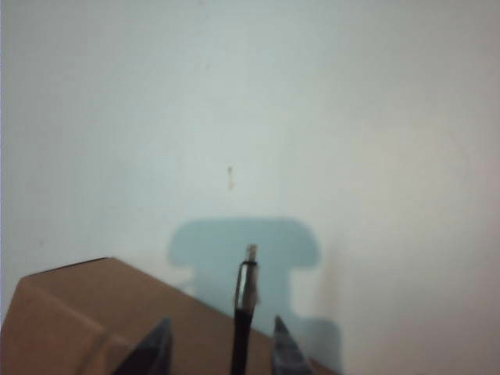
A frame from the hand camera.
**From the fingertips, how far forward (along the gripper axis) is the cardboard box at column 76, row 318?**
42 mm or so.

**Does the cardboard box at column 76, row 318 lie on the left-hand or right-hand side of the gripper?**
Should be left.

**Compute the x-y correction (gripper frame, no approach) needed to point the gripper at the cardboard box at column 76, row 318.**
The gripper should go 69 mm left and 44 mm down.

